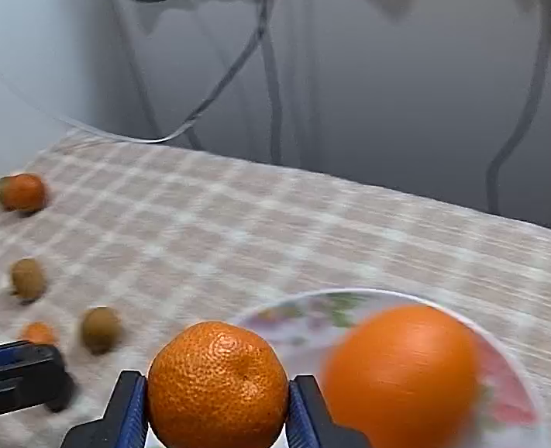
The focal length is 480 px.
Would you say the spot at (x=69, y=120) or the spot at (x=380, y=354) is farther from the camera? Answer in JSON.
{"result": "spot at (x=69, y=120)"}
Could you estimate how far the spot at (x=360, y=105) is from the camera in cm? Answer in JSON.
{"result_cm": 48}
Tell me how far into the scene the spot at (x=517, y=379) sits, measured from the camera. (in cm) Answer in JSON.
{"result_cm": 18}
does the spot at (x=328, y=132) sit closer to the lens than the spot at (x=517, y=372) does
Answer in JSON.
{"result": false}
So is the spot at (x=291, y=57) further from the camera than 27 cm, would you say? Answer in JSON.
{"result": true}
